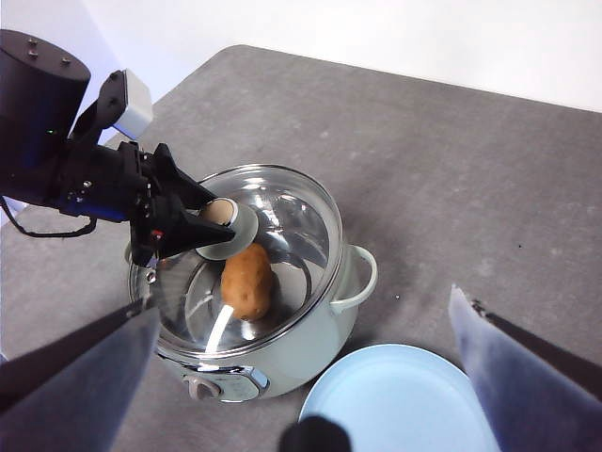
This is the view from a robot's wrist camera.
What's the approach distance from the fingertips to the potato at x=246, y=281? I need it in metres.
0.301 m
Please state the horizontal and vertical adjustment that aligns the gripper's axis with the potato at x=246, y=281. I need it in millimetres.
left by 68 mm, then down by 156 mm
